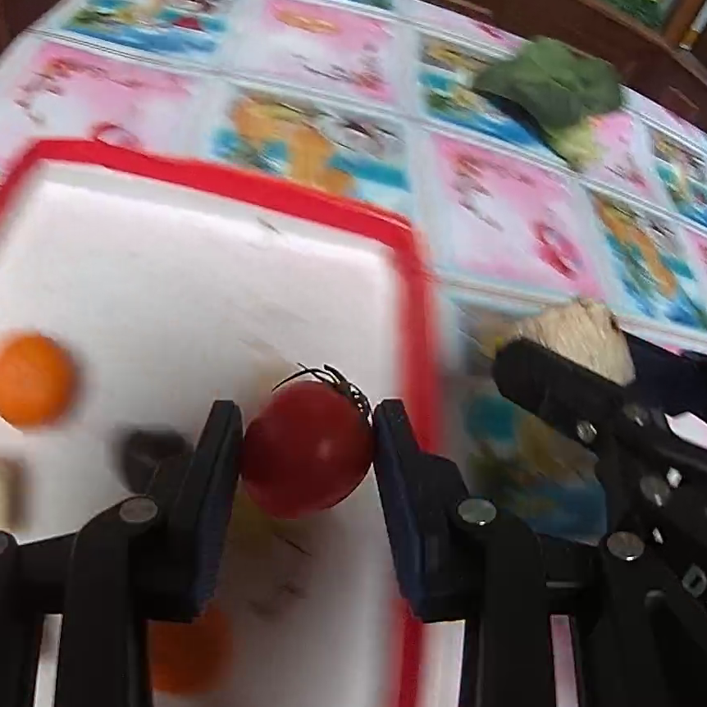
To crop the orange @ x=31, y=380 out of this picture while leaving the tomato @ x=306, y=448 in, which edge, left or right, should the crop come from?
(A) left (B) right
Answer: (A)
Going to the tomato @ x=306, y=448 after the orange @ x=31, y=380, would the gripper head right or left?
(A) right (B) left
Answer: (A)
